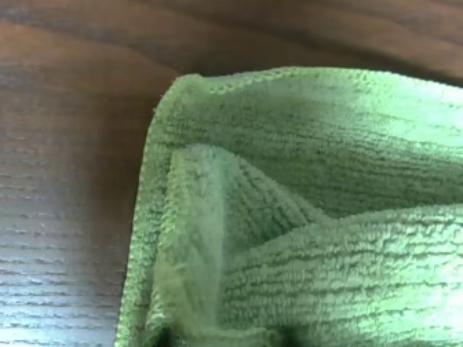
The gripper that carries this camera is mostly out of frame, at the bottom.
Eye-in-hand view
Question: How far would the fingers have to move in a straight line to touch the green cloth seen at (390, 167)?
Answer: 92 mm.

